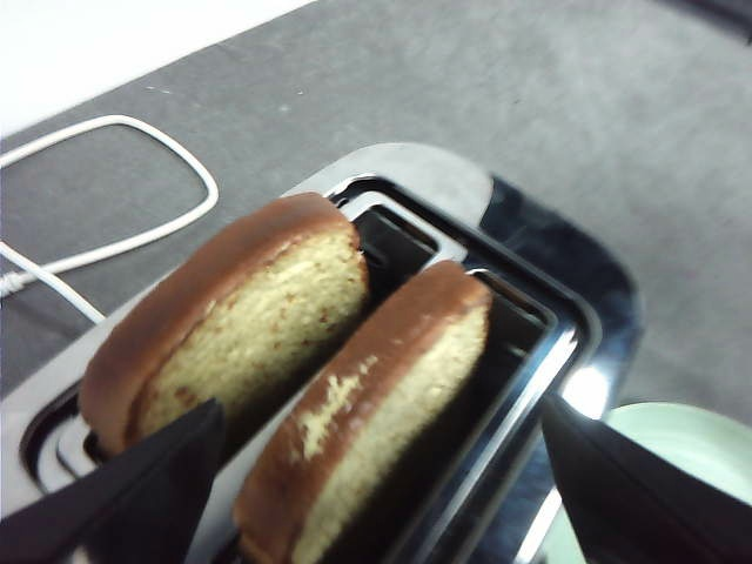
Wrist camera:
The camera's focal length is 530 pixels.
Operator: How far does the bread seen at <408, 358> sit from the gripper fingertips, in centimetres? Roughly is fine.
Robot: 2 cm.
